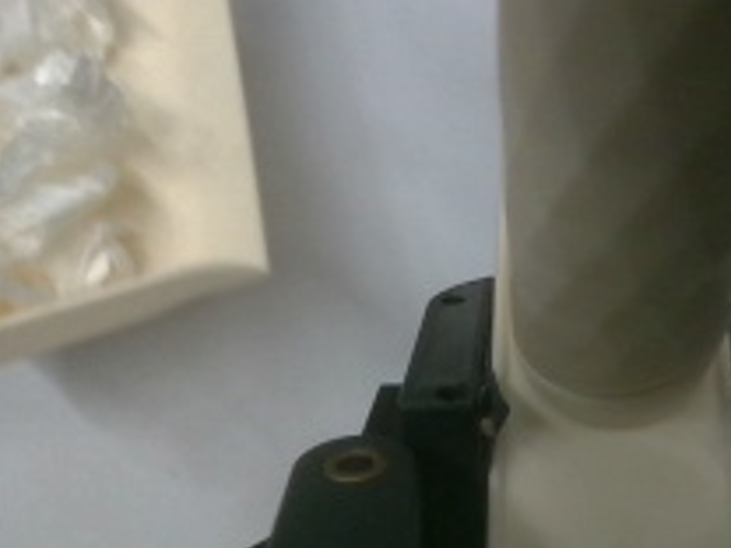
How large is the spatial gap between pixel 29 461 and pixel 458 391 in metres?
0.177

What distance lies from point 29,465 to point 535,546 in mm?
185

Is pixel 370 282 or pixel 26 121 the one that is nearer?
pixel 26 121

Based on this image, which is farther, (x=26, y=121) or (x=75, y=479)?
(x=75, y=479)

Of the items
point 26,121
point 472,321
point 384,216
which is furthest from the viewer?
point 384,216

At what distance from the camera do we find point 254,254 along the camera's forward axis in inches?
6.48

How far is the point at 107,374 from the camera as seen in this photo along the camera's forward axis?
0.232 meters

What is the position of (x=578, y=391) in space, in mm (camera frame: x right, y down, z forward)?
(22, 12, 77)

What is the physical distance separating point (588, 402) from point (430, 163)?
6.84 inches

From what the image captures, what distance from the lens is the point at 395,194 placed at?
0.791ft

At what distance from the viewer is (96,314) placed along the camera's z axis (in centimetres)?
17.1

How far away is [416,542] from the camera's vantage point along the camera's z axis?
64 millimetres

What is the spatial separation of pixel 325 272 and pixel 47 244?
0.078m

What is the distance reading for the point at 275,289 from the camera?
23.3 cm

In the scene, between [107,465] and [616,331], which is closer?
[616,331]

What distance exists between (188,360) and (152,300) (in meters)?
0.060

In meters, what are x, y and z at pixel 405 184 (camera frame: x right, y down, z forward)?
(0.013, -0.028, 0.242)

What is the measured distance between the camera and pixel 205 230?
17.5cm

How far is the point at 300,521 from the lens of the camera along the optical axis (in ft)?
0.223

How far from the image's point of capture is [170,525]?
205 millimetres

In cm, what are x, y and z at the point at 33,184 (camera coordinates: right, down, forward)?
(-7.1, -1.9, 18.3)

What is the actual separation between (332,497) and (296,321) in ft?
0.512

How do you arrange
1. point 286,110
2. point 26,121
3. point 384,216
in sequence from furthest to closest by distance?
point 286,110, point 384,216, point 26,121
